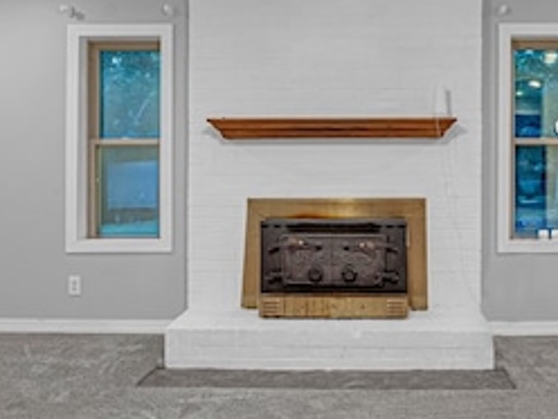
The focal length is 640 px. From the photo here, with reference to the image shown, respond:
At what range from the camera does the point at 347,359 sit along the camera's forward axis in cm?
362

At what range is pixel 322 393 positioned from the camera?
3287 mm

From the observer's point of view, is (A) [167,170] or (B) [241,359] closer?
(B) [241,359]

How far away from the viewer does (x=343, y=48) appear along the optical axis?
4.02 m

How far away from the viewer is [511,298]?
4.17 metres

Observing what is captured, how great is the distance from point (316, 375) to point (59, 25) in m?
2.90

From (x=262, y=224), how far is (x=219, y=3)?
57.5 inches

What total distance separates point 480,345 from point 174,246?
2.15 metres

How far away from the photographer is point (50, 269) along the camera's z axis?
15.3 ft

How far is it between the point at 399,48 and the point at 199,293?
2015 mm

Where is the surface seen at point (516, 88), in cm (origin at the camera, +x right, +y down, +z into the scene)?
(167, -85, 424)

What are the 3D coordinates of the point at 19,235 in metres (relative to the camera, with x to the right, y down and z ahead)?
(-1.72, 0.15, 4.67)

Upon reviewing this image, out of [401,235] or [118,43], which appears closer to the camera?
[401,235]

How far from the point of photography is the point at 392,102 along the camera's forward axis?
400 centimetres

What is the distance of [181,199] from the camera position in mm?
4525

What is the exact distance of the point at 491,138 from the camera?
4159mm

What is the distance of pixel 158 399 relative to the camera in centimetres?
330

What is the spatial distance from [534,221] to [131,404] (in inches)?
110

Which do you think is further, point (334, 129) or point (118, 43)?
point (118, 43)

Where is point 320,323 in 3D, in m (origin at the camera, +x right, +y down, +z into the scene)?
(0.26, 0.64, 3.75)

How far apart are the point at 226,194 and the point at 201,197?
0.16m
